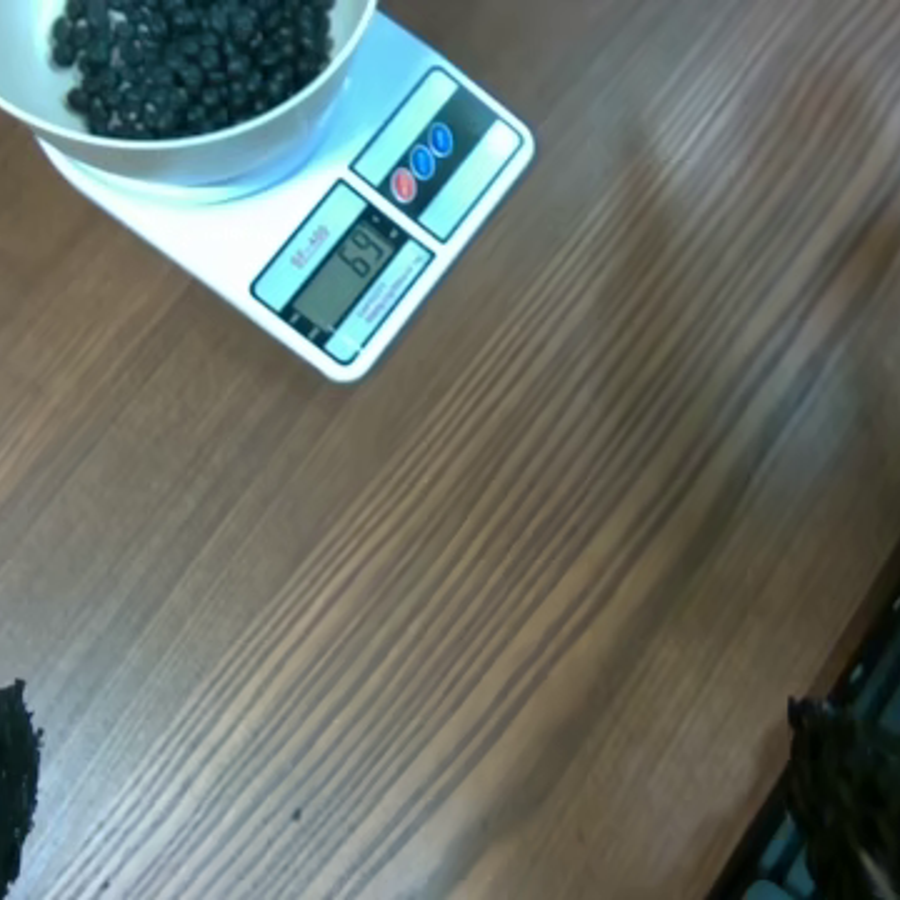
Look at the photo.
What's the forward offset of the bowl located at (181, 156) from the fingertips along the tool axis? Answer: 22.9 centimetres in the pointing direction.
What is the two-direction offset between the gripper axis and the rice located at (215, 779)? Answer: I can't tell, because I don't see any rice.
